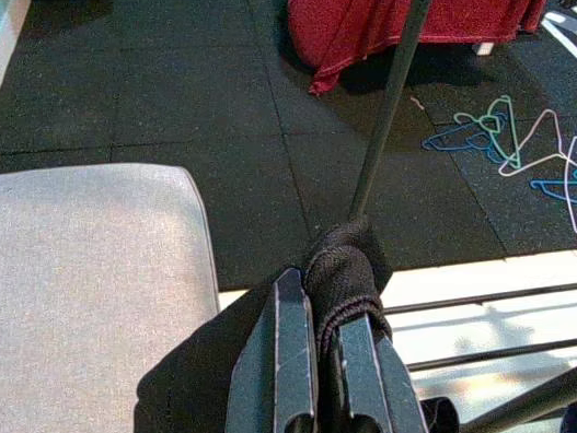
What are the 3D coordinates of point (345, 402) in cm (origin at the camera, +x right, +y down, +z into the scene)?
(0.8, 2.8, 6.6)

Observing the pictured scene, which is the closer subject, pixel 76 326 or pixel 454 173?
pixel 76 326

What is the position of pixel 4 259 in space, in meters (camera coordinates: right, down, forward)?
(-0.331, 0.050, 0.513)

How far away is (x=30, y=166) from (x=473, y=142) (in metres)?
1.172

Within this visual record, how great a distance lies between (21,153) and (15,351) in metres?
0.790

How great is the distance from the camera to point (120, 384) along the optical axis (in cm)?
44.1

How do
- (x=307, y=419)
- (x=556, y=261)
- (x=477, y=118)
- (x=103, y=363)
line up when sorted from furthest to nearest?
(x=477, y=118) > (x=556, y=261) > (x=103, y=363) > (x=307, y=419)

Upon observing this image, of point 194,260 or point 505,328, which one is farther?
point 505,328

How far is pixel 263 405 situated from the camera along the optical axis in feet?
0.212

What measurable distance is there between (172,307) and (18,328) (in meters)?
0.160

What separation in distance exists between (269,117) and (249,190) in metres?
0.278

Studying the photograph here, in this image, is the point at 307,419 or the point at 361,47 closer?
the point at 307,419

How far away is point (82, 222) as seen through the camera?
0.557m

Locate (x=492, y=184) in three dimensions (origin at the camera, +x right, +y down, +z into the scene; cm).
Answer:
(54.1, -8.6, 118.7)

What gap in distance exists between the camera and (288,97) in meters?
1.314

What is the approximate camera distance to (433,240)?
1.062 meters

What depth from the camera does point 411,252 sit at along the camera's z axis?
1034mm

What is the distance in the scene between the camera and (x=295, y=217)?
1046 mm

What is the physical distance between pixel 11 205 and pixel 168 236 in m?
0.207

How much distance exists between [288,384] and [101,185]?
0.598m

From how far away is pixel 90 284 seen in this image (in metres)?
0.504

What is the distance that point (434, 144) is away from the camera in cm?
126.0

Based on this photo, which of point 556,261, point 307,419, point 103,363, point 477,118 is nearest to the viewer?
point 307,419
